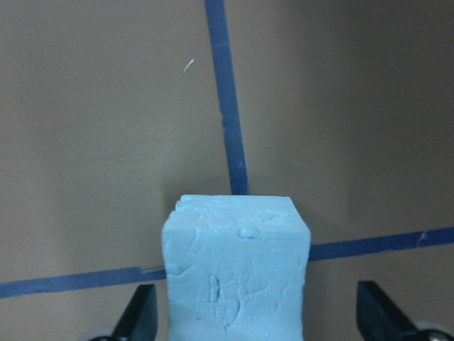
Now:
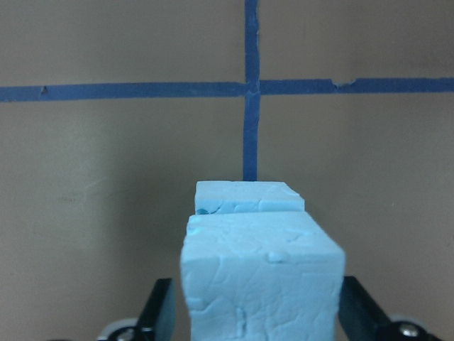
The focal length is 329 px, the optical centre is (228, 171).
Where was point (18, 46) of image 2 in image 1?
[397, 190]
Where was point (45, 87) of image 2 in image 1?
[425, 232]
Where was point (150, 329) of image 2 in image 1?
on the gripper
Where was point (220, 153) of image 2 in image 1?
out of view
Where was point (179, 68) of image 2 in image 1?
out of view
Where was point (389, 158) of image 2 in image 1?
out of view
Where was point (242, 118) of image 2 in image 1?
out of view
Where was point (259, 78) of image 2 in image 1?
out of view
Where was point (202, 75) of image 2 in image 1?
out of view
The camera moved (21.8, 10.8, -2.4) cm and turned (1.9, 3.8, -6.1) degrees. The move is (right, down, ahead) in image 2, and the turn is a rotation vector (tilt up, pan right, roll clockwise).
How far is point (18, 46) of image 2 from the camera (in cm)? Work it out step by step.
In image 1: (397, 190)
Lens distortion: small
With the camera's turn undone = (397, 190) rotated by (-1.9, -3.8, 6.1) degrees = (367, 216)
Parallax in x = 367 - 18 = 349 px
Pixels from centre = 367 - 228 = 139 px
Depth = (focal length * move right - pixels from centre * move ahead) / parallax = (329 * 21.8 - 139 * (-2.4)) / 349 = (7172.2 - (-333.6)) / 349 = 7505.8 / 349 = 21.5 cm
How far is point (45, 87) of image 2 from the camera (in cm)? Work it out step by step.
In image 1: (425, 232)
Lens distortion: small
With the camera's turn undone = (425, 232) rotated by (-1.9, -3.8, 6.1) degrees = (390, 260)
Parallax in x = 390 - 45 = 345 px
Pixels from centre = 390 - 228 = 162 px
Depth = (focal length * move right - pixels from centre * move ahead) / parallax = (329 * 21.8 - 162 * (-2.4)) / 345 = (7172.2 - (-388.8)) / 345 = 7561 / 345 = 21.9 cm
